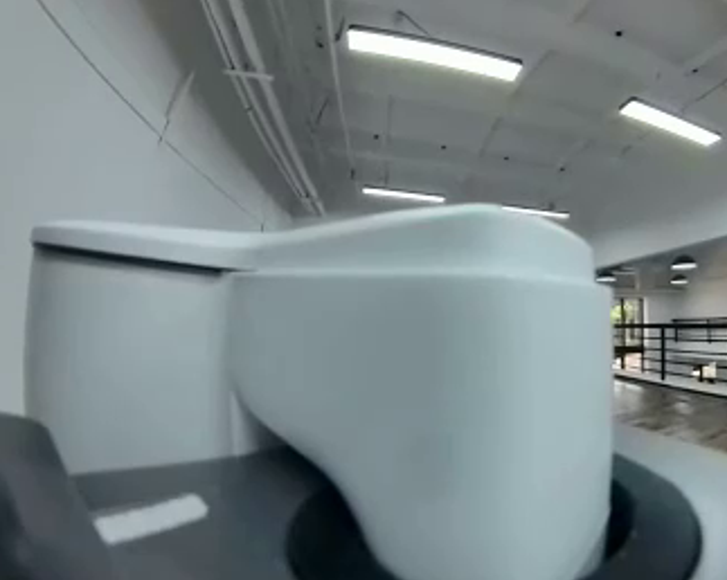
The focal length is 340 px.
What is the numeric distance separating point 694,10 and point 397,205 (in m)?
5.078

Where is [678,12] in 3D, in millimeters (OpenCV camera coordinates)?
(2130, -2121, 1241)

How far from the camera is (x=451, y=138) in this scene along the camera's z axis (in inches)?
174.62

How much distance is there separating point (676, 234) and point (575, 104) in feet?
7.805

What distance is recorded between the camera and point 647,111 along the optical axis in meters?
1.660

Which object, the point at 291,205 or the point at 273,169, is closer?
the point at 273,169

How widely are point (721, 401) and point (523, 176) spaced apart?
14.603ft

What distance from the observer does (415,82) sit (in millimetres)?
3307

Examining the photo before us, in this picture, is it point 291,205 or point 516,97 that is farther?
point 291,205

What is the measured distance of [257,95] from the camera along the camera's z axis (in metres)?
2.670

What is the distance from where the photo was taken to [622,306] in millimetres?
4503

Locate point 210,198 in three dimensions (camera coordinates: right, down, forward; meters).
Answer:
(-1.409, -0.765, 3.163)

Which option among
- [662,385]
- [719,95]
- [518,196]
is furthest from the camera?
[518,196]

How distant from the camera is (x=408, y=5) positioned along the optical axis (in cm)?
223.8

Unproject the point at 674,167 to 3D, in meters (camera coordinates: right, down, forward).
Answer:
(4.098, -1.649, 3.069)

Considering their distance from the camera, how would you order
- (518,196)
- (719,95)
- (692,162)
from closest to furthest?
(719,95)
(692,162)
(518,196)

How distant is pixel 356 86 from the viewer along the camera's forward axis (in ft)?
11.848

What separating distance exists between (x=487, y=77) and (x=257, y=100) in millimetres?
2194

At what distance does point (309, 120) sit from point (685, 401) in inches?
223.65

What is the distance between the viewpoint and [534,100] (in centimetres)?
304.5

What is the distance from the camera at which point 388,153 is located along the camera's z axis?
506.1cm

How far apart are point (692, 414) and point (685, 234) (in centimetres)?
244.0
